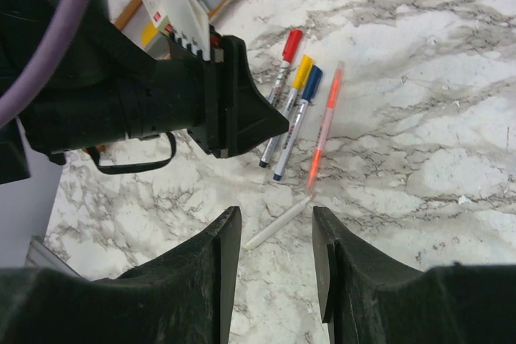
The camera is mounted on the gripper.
forward distance from the gripper tips along the gripper's axis to the yellow-capped pen @ column 307, row 61 - 257 mm
gripper lateral delta to the yellow-capped pen @ column 307, row 61 - 29 mm to the right
